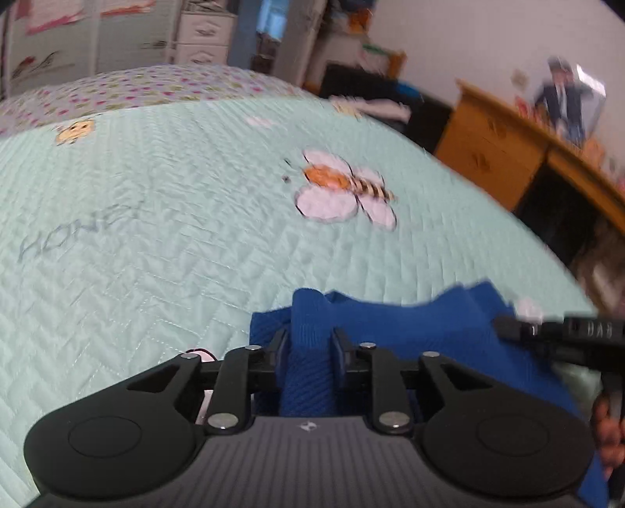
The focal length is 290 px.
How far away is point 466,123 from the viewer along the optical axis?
3.173 feet

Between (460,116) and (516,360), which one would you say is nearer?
(516,360)

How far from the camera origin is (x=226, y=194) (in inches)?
13.62

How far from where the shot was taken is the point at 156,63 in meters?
1.46

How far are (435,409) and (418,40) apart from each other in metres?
2.27

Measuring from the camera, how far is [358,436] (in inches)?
2.24

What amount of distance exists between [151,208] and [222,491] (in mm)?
307

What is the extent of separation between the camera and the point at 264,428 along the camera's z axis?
0.06m

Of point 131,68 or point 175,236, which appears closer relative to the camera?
point 175,236

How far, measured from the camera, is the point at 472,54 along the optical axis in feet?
3.96

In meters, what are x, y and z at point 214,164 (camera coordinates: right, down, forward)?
(-0.142, -0.152, 0.407)

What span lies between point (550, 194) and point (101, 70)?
258.6 cm

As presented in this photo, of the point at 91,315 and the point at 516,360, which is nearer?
the point at 91,315

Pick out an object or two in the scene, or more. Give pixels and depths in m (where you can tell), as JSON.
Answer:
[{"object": "mint quilted bed", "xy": [164, 234], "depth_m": 0.255}, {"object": "blue knit garment", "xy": [390, 331]}]

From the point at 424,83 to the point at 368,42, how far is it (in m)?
0.72

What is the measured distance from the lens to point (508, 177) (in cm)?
87.5

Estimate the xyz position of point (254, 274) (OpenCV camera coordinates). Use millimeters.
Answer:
(-46, 8, 247)

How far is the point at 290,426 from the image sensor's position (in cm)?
6.1
